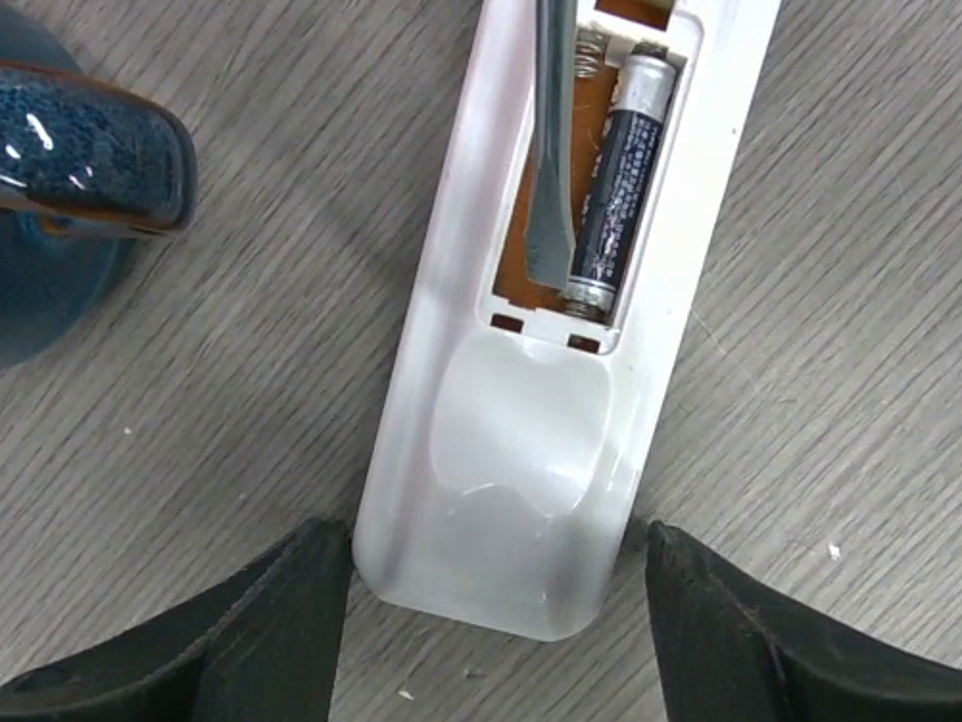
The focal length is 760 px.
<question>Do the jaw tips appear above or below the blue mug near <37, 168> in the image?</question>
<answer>below</answer>
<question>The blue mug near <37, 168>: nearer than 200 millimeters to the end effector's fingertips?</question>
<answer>yes</answer>
